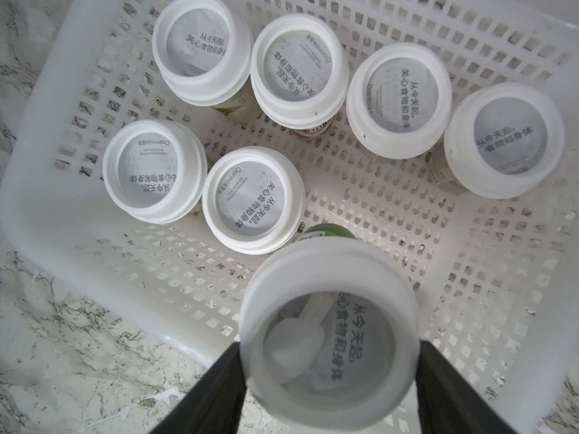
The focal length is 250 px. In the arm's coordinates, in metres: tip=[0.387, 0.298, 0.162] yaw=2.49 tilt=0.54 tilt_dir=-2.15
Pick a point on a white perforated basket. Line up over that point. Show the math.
White perforated basket: pixel (47, 212)
Going straight down, the gripper lands at: (332, 285)
Offset right in the picture ~ -0.188 m
Offset up in the picture ~ 0.058 m
Picture right, in the arm's axes = (cos(yaw), sin(yaw)) = (cos(2.49), sin(2.49)) = (-0.795, 0.606)
Picture up, in the arm's axes = (-sin(yaw), cos(yaw)) = (-0.606, -0.795)
Move = offset right * picture right + offset up * picture up = -0.188 * (-0.795, 0.606) + 0.058 * (-0.606, -0.795) = (0.114, -0.160) m
New position = tip + move = (0.387, 0.298) + (0.114, -0.160) = (0.501, 0.138) m
Distance to move = sqrt(0.114**2 + (-0.160)**2) = 0.196 m
Lined up before the move (within 0.02 m)? 0.196 >= 0.02, so no
